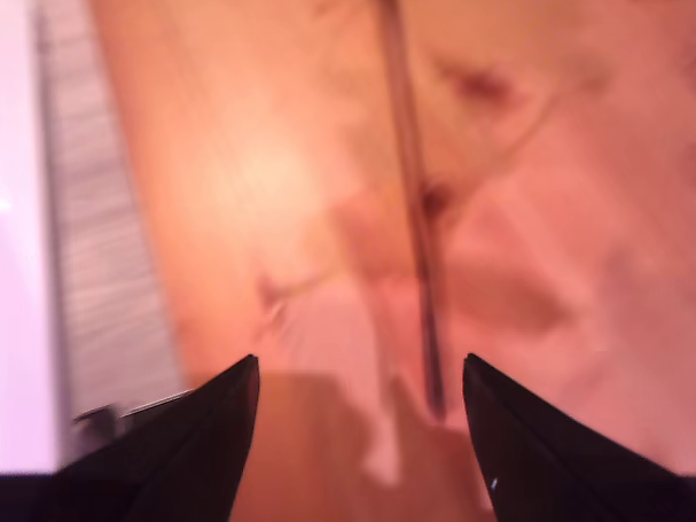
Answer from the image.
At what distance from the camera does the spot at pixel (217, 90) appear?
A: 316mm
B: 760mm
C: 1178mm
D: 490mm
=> A
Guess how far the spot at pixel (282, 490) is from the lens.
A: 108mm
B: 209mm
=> B
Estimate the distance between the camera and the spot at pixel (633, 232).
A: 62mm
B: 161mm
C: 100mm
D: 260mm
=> D
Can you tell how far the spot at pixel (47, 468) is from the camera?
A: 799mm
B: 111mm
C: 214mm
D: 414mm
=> C
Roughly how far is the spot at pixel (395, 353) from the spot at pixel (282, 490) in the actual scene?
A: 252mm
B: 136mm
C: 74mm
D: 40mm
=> C
